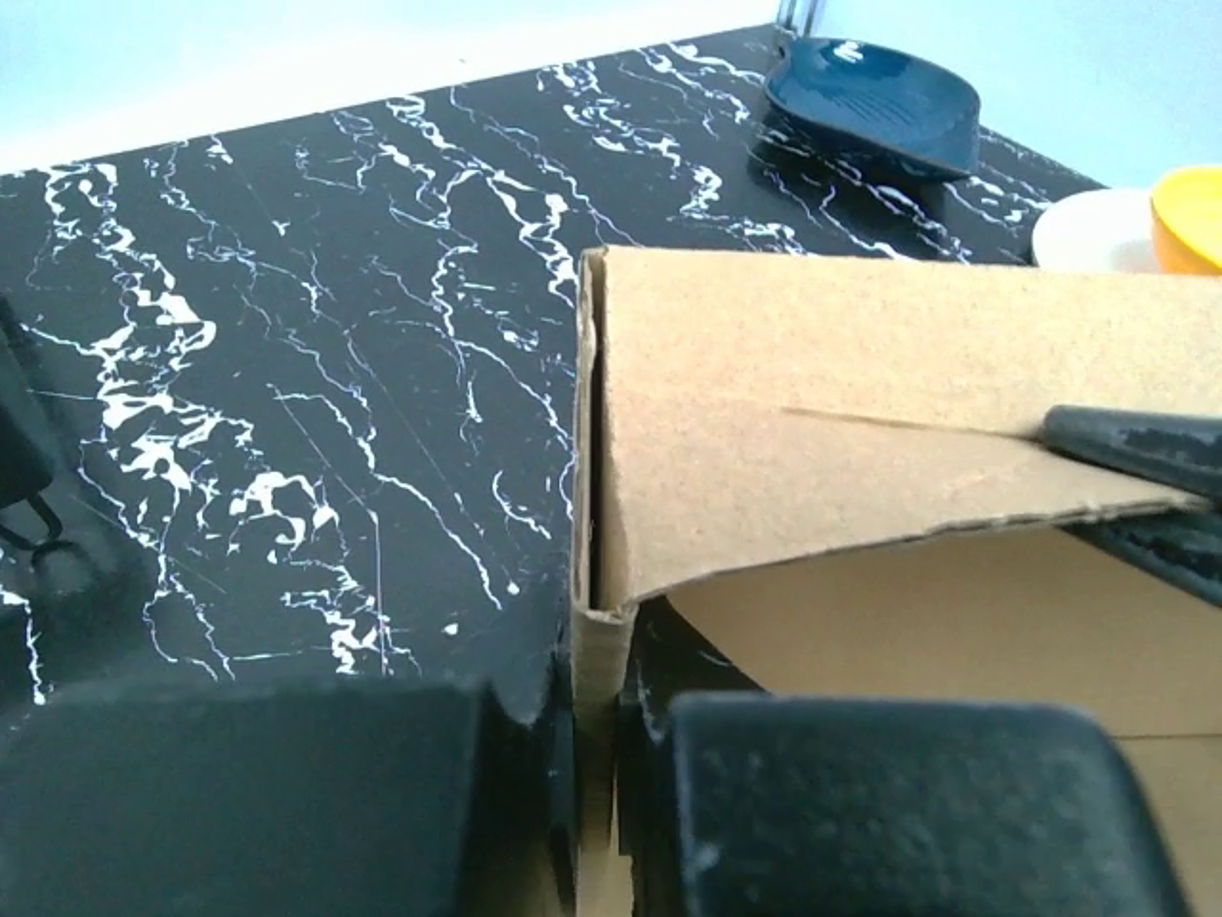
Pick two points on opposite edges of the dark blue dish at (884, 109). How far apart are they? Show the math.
True size ≈ 15.3 cm
Edges: (771, 72), (977, 141)
Size in the image = √((977 - 771)² + (141 - 72)²) = 217 px
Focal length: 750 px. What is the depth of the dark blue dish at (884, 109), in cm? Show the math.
Depth = focal length × true size / size in the image = 750 × 15.3 / 217 = 52.9 cm
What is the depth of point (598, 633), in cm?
7.1
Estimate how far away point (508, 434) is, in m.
0.325
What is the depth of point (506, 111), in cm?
53.5
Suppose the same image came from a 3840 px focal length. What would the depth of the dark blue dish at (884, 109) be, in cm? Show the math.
Depth = focal length × true size / size in the image = 3840 × 15.3 / 217 = 270.7 cm
